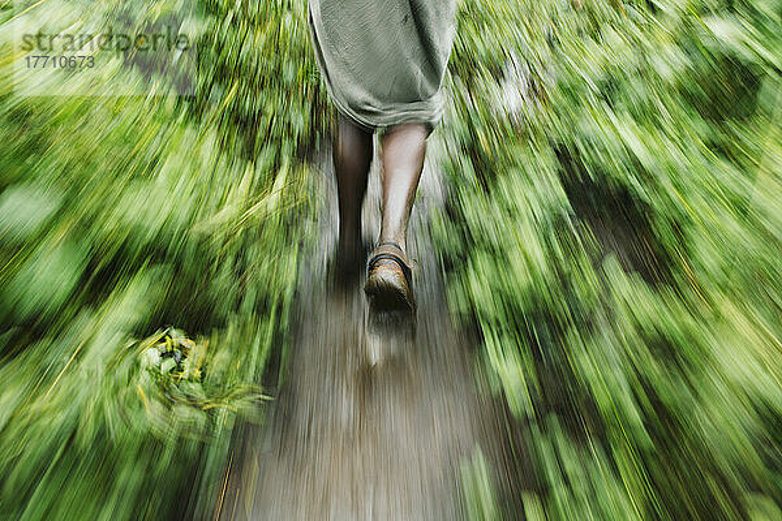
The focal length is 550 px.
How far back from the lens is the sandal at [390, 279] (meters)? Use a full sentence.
The estimated depth of the sandal at [390, 279] from the camera is 1.207m.
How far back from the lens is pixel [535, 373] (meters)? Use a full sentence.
The estimated depth of pixel [535, 373] from the camera is 1.170m.
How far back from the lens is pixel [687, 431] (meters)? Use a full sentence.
The estimated depth of pixel [687, 431] from the camera is 1.002m.
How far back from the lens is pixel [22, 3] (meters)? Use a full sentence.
The estimated depth of pixel [22, 3] from the camera is 1.300m.
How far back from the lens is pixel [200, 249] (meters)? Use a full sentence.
The estimated depth of pixel [200, 249] from the camera is 1.259m.
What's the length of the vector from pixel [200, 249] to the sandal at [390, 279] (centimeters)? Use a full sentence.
The segment joining pixel [200, 249] and the sandal at [390, 279] has a length of 44.1cm.
